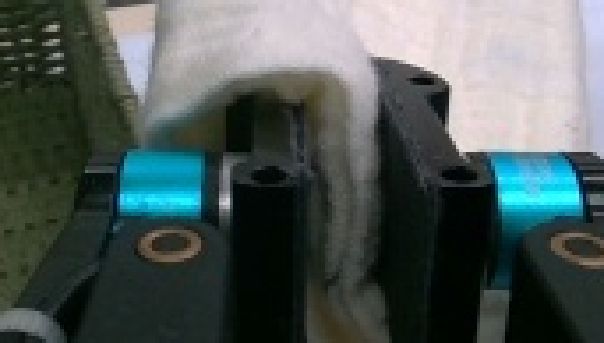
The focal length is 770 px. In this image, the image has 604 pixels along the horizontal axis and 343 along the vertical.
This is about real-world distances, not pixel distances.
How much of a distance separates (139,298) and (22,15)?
0.37 m

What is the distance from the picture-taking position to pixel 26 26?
404 mm

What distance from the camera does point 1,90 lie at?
0.42 m

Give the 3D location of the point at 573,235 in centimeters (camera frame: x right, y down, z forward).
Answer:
(2.5, 0.6, 7.4)

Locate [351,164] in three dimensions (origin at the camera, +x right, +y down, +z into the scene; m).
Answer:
(0.006, -0.001, 0.098)

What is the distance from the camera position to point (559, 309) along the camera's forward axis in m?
0.07

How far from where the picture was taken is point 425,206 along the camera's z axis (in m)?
0.08

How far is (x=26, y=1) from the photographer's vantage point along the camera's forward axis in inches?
15.51

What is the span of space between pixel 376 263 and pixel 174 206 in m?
0.03

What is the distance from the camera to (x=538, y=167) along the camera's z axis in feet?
0.28

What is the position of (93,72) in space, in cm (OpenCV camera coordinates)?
(-8.1, -3.8, 29.1)

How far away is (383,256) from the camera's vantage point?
0.327 feet

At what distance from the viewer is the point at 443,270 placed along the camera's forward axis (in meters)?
0.08

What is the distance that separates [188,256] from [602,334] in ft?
0.11

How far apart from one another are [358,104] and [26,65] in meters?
0.36

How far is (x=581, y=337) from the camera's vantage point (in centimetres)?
6.2

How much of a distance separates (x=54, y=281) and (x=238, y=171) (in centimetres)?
2.1
